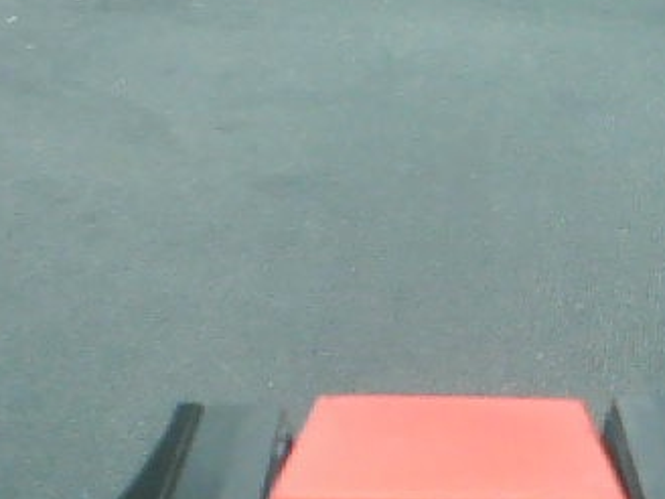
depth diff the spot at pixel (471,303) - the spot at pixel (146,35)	-35.1cm
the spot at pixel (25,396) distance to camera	53.2cm
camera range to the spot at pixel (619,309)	55.0cm
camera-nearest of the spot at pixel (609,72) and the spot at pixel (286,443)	the spot at pixel (286,443)
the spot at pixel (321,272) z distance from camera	60.3cm
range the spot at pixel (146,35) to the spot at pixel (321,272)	40.9cm
